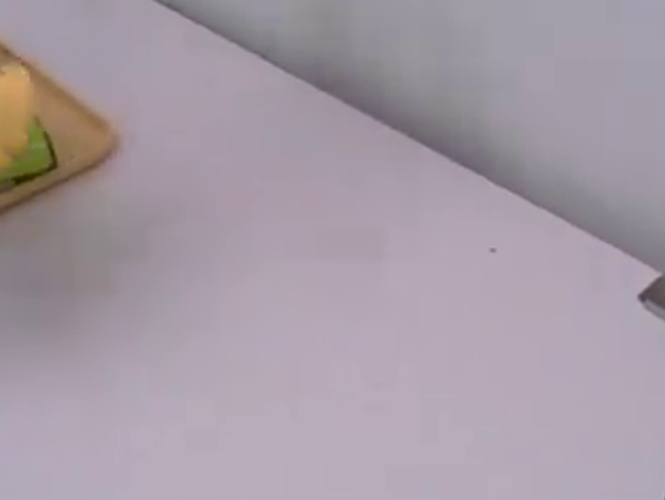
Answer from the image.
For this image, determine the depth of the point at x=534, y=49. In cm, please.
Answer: 50.5 centimetres.
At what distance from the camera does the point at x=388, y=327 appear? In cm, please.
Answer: 46.1 centimetres.
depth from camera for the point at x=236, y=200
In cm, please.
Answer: 54.9 centimetres.
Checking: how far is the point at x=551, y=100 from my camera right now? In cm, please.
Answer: 51.6 centimetres.
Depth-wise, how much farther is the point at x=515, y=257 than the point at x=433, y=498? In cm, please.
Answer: 11.9 centimetres.
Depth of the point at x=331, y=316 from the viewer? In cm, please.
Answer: 46.7 centimetres.
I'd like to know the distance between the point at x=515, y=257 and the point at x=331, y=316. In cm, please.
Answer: 11.7 centimetres.
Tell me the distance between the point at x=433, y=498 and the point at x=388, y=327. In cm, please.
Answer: 10.6 centimetres.
